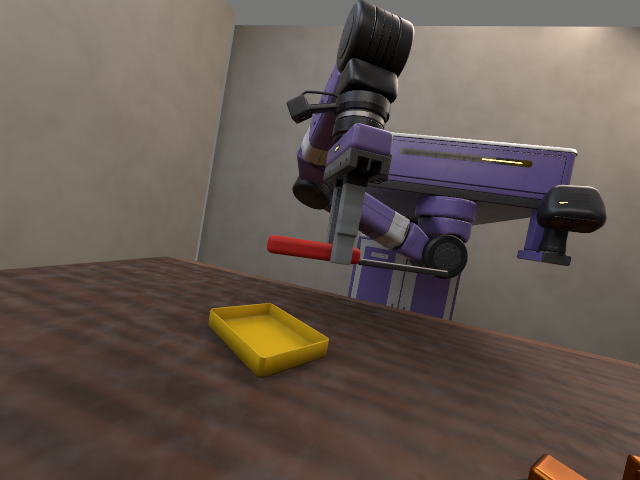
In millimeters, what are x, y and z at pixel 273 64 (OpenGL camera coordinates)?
(-424, 1601, -2264)

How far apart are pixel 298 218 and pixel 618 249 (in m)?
2.339

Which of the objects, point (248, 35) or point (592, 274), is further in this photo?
point (248, 35)

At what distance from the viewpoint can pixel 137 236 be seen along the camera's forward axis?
5.569 feet

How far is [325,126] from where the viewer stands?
407mm

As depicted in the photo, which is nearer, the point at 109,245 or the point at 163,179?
the point at 109,245

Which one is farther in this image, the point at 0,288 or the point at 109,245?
the point at 109,245

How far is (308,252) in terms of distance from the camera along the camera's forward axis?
30.2cm

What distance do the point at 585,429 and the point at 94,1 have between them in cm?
226.1

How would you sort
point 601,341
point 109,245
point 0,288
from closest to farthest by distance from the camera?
1. point 0,288
2. point 109,245
3. point 601,341

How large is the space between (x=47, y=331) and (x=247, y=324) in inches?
10.60

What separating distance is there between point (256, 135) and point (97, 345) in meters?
2.283

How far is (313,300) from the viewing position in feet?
2.323

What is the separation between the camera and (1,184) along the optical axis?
104.9 centimetres

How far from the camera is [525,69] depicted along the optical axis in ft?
6.055

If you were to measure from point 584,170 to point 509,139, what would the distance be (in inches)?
21.18

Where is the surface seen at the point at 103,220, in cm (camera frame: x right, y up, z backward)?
(-128.0, 11.5, -146.7)

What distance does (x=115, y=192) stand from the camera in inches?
59.22

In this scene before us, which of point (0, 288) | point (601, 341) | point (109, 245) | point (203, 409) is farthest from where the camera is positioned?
point (601, 341)

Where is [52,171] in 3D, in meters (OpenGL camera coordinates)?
(-1.296, 0.332, -1.202)

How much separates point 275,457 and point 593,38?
2.982 metres

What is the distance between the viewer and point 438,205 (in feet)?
2.068

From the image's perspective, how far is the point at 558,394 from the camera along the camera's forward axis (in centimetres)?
41.9
